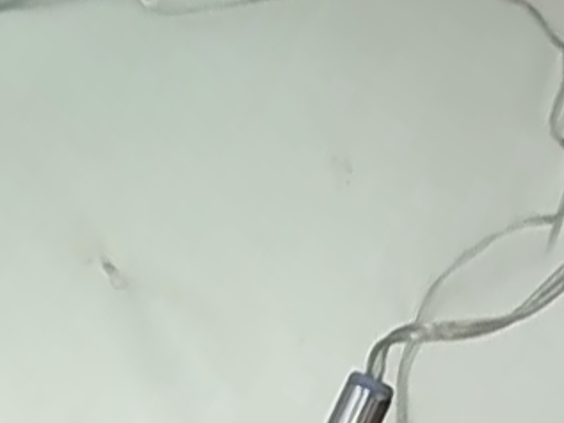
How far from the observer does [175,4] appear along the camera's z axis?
1.895ft

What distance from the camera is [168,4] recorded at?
578 millimetres

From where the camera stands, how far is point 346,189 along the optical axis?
436mm

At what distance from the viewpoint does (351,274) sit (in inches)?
15.47

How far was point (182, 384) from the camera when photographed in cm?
35.6

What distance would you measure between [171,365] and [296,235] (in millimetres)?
78

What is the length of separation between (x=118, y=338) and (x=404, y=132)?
16.1 cm

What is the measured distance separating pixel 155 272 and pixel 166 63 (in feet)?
0.59

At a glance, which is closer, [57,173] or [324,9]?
[57,173]

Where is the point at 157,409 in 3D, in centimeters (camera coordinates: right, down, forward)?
(-4.1, 6.5, 35.0)

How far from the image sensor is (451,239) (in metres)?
0.41

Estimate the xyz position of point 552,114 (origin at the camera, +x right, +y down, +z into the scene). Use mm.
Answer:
(118, -42, 466)

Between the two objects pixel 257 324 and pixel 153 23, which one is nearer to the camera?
pixel 257 324

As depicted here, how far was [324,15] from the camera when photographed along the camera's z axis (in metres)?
0.56

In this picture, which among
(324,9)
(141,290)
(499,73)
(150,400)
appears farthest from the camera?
(324,9)

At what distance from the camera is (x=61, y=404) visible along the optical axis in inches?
14.16

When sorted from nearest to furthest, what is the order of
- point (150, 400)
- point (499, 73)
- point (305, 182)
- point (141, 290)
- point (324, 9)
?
point (150, 400), point (141, 290), point (305, 182), point (499, 73), point (324, 9)

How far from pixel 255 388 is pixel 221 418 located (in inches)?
0.62

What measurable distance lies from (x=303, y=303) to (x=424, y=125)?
0.13 m

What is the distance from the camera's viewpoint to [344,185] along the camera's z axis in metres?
0.44

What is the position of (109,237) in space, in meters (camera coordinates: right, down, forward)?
(-0.069, 0.010, 0.430)

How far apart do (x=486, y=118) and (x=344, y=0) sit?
143 millimetres
